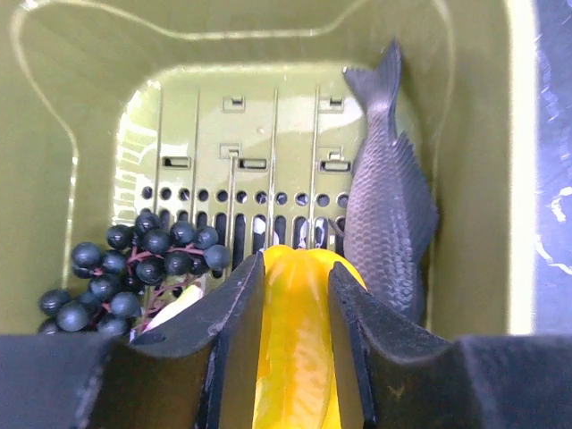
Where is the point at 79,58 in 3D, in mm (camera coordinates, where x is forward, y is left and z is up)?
(263, 137, 104)

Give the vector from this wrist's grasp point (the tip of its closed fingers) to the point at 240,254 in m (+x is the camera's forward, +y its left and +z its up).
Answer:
(0.150, 0.038, -0.010)

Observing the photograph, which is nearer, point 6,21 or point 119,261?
point 6,21

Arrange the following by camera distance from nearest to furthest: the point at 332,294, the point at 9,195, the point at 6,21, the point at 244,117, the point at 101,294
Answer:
the point at 332,294 < the point at 6,21 < the point at 9,195 < the point at 101,294 < the point at 244,117

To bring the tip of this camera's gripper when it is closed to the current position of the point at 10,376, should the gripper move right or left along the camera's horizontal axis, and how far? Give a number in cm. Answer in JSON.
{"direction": "left", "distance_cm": 2.7}

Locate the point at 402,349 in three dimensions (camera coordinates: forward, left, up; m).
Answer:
(0.038, -0.012, -0.014)

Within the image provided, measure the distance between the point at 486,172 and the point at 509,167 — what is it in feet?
0.063

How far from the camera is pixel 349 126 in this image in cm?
28.6

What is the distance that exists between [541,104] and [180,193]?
28.5 centimetres

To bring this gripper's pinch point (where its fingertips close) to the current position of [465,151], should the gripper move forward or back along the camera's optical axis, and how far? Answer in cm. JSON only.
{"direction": "forward", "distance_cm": 2.5}

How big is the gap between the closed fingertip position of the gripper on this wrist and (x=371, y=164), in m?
0.122

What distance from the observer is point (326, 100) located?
290 mm

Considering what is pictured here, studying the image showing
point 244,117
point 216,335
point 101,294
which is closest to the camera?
point 216,335

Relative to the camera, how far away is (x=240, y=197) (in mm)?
306

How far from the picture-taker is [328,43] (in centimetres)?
26.3

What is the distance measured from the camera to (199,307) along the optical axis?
9.6 centimetres

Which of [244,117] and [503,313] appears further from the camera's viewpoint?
[244,117]

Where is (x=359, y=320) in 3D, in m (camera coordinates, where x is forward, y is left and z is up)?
(0.085, -0.016, -0.023)

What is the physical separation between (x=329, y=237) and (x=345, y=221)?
0.022m

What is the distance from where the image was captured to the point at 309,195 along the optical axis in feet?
0.953

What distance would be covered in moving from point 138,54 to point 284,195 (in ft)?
0.486

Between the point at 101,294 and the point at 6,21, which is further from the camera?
the point at 101,294

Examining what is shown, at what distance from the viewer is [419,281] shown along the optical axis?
22.4 cm

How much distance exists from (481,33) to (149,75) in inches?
9.78

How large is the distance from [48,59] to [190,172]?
0.116 metres

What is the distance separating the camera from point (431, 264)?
0.736ft

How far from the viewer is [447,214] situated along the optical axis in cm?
20.0
